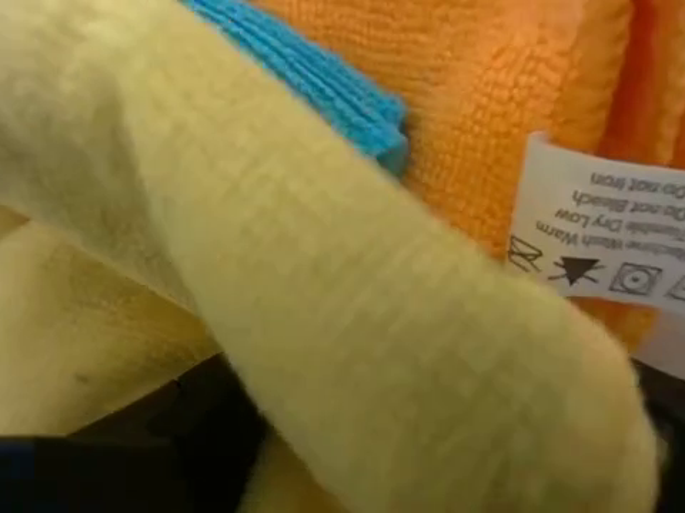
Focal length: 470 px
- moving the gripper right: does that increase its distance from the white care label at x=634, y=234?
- No
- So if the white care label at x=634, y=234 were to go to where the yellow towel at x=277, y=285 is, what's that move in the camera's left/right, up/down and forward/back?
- Left 2.3 inches, down 0.3 inches, back 0.7 inches
